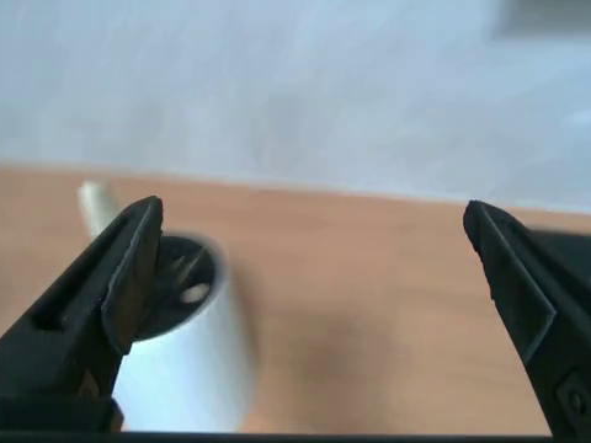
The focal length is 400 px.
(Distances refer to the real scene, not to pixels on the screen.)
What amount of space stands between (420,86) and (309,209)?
293 millimetres

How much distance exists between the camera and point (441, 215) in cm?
73.3

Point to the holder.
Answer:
[190, 357]

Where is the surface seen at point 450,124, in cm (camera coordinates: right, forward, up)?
(26.2, 68.5, 16.4)

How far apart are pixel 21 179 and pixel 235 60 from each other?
66.5 centimetres

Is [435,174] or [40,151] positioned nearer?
[435,174]

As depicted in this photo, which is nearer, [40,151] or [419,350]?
[419,350]

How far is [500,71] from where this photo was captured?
2.039ft

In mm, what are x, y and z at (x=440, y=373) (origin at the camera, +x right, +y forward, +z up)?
(186, 519, -196)

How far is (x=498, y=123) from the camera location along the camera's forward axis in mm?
663

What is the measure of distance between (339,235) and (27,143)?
850 millimetres

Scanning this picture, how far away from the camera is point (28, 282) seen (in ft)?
2.411

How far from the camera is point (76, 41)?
0.807 meters

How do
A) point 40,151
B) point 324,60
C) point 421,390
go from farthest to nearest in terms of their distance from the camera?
point 40,151, point 324,60, point 421,390

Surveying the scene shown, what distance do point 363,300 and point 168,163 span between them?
0.550 meters

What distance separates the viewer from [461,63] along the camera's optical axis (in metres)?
0.631

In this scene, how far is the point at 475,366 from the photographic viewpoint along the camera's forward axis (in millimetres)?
523

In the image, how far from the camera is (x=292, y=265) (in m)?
0.705
